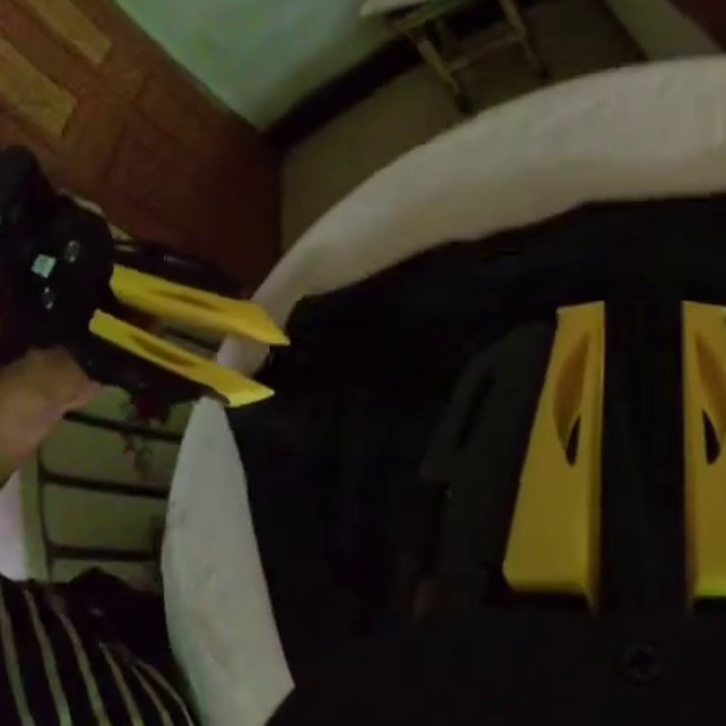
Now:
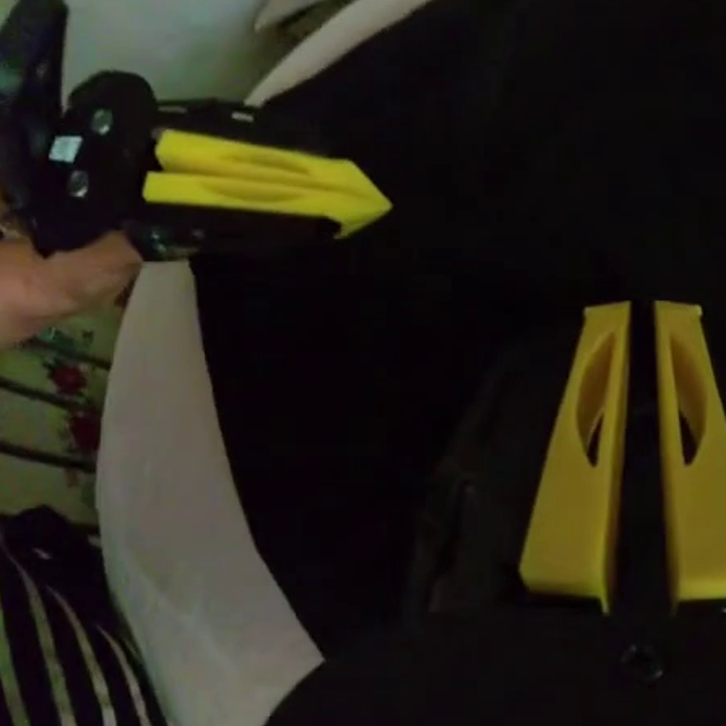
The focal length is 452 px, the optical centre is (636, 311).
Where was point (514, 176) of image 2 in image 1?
hidden
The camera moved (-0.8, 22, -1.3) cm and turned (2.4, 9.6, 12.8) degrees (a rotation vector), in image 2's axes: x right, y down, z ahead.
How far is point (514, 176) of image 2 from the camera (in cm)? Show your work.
In image 1: hidden, so can't triangulate
Depth by eye ≈ 20.5 cm
